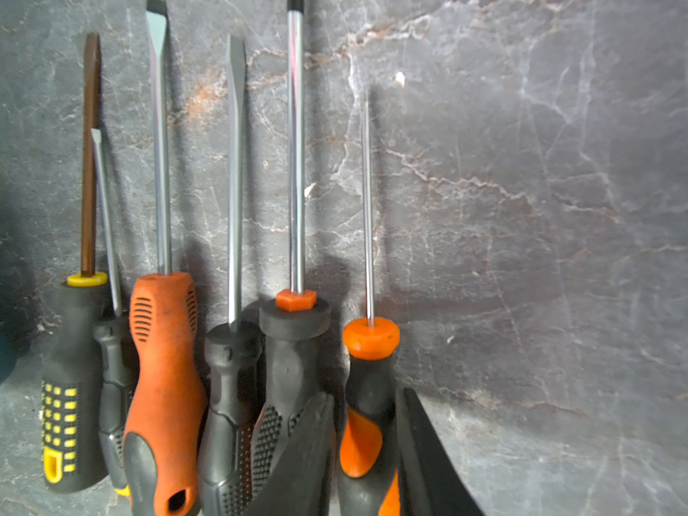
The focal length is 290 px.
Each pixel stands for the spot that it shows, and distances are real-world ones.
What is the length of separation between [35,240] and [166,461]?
0.430ft

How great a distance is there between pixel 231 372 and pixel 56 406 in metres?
0.086

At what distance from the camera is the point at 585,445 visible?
95mm

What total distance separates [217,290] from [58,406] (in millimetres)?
82

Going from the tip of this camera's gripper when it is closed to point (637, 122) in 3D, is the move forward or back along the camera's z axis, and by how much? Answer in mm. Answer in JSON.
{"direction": "back", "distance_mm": 19}

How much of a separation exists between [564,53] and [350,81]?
65mm

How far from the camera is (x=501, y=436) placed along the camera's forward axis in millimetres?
103

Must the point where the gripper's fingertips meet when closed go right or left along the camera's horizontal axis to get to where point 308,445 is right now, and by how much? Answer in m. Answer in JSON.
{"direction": "left", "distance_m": 0.019}

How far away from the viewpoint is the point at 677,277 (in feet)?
0.259

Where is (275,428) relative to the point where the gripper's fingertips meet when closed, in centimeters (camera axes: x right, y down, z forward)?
(-3.4, 0.5, 0.5)

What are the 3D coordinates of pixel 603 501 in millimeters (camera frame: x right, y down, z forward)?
(90, 78, 97)

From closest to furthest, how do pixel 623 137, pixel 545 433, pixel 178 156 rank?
pixel 623 137, pixel 545 433, pixel 178 156

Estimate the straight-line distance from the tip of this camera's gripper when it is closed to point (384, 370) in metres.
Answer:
0.014

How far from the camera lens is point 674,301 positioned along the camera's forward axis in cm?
8.0

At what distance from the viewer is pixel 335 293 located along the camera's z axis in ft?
0.372

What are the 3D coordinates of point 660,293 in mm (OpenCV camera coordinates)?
(95, 10, 81)

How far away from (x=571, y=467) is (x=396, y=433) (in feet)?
0.208

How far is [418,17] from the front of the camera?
89 mm

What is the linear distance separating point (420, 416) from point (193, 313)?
99 mm

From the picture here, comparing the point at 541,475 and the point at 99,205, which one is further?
the point at 99,205

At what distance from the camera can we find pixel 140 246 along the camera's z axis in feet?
0.459

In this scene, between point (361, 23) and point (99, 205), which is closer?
point (361, 23)

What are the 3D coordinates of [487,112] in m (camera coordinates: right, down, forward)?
(0.045, -0.043, 0.087)

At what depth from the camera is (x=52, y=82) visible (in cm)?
13.9

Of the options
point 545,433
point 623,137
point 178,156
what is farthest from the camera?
point 178,156

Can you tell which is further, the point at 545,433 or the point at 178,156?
the point at 178,156

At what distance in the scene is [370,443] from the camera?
0.310 feet
